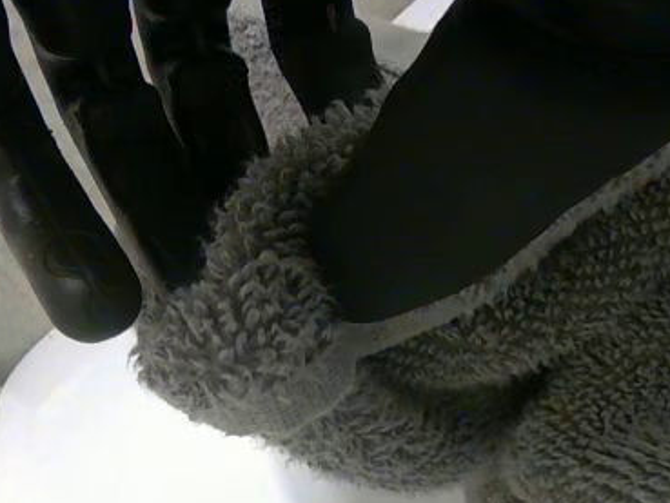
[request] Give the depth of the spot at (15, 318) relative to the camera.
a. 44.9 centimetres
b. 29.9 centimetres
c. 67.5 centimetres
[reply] c
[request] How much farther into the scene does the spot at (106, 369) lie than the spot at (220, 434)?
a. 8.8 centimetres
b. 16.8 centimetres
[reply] b
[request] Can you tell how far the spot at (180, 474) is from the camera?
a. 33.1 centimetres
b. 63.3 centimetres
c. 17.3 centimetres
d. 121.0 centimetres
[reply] a
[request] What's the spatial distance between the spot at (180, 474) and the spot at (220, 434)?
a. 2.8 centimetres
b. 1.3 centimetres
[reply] a
